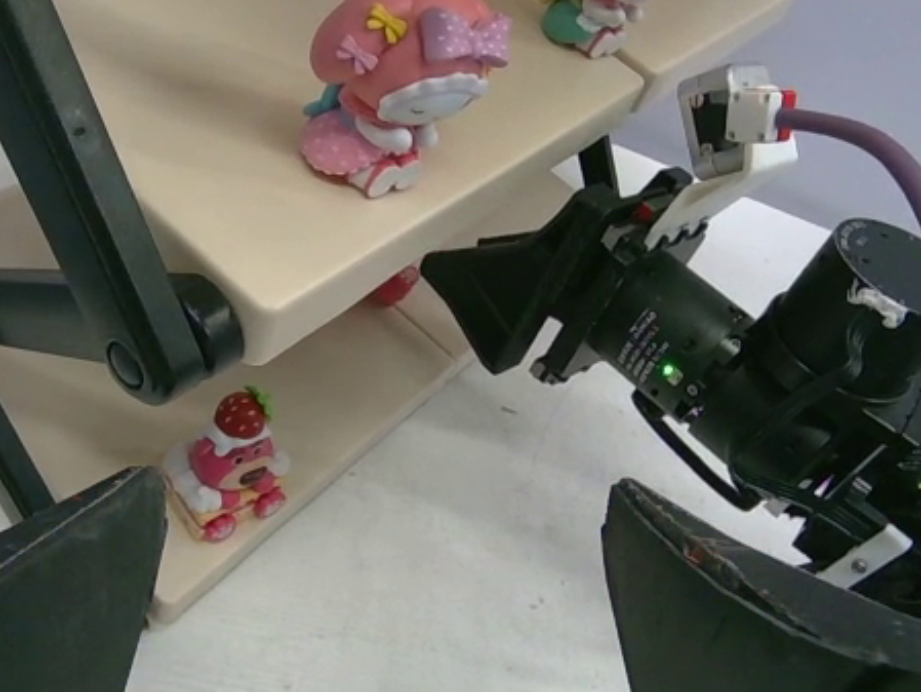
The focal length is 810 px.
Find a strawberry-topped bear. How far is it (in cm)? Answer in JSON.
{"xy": [228, 471], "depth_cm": 34.8}
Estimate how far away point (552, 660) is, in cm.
43.4
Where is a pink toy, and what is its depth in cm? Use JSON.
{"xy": [405, 52], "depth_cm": 19.3}
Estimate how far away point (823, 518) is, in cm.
31.3
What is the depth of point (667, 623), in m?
0.112
